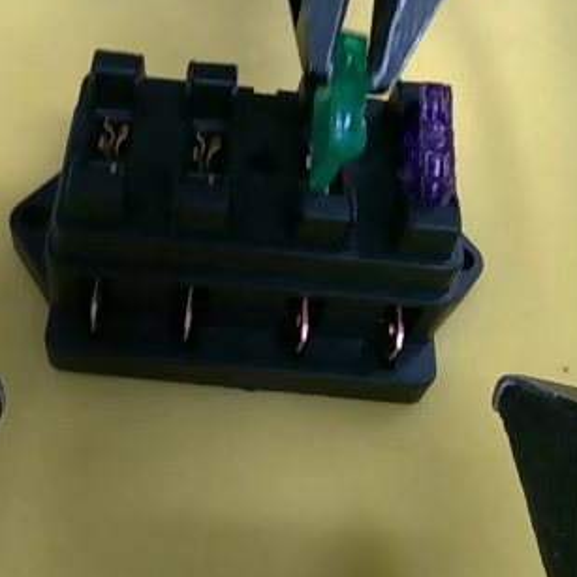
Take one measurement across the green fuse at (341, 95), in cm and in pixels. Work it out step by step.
Real size ~ 1.9 cm
Endpoints: (335, 174), (346, 32)
Size in pixels = sqrt((346 - 335)**2 + (174 - 32)**2) = 142 px
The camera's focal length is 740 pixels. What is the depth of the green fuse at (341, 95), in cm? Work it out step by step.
Depth = focal length * real size / size in pixels = 740 * 1.9 / 142 = 9.9 cm
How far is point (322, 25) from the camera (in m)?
0.095
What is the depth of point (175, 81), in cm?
11.9
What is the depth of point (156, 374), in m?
0.121
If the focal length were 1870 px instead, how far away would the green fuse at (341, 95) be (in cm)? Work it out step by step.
Depth = focal length * real size / size in pixels = 1870 * 1.9 / 142 = 25.0 cm
